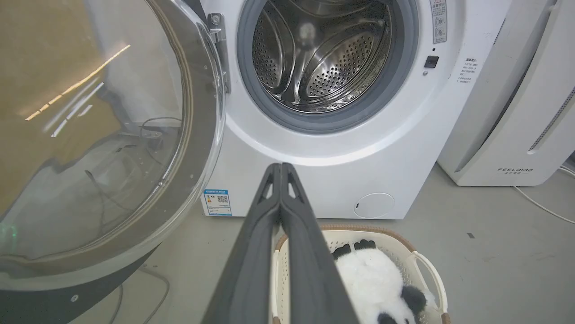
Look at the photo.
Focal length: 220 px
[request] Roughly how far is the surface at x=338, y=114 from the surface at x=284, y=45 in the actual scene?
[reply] approximately 0.382 m
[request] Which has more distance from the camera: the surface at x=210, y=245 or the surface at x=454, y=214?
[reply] the surface at x=454, y=214
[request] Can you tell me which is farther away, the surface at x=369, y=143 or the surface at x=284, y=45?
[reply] the surface at x=284, y=45
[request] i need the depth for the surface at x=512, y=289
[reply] approximately 0.517 m
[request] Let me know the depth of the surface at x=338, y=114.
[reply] approximately 0.505 m
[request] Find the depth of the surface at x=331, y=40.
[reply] approximately 0.698 m
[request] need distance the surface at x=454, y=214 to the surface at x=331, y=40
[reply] approximately 0.708 m
